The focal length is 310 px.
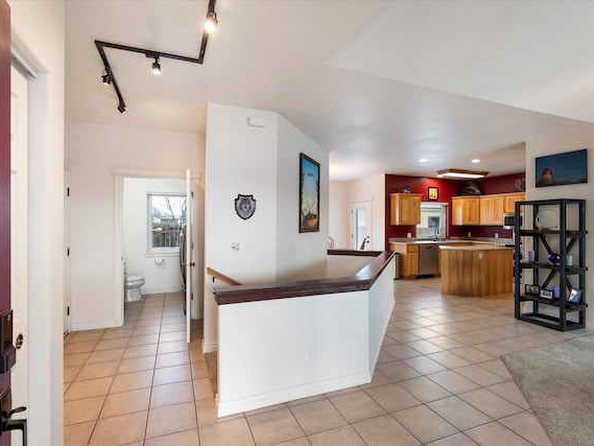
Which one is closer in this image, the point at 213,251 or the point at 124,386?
the point at 124,386

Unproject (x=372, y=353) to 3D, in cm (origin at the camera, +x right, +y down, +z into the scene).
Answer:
(68, 119, 283)

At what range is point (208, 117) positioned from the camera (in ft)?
10.5

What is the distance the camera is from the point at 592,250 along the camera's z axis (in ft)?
13.2

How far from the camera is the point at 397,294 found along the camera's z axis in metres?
6.06

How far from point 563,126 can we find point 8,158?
5.29 meters

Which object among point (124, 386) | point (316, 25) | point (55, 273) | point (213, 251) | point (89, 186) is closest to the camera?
point (55, 273)

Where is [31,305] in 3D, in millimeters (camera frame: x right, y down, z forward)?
(-1185, 368, 1345)

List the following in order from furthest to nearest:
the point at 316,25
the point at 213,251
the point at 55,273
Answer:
1. the point at 213,251
2. the point at 316,25
3. the point at 55,273

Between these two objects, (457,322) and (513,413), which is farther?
(457,322)

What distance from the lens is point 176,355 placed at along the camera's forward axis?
3.16 m

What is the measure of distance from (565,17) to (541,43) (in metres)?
0.26

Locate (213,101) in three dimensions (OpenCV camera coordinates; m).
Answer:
(-0.86, -1.25, 3.16)

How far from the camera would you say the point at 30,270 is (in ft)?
4.44

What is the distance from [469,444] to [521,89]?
309cm

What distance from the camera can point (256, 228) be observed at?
3.42m

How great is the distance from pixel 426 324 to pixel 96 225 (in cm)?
455

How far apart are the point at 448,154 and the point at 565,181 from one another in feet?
5.68

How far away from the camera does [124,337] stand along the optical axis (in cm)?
360

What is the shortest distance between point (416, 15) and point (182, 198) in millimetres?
5087

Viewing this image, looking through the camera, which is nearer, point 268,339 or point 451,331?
point 268,339

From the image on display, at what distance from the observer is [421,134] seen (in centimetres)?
431

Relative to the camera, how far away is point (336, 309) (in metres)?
2.50
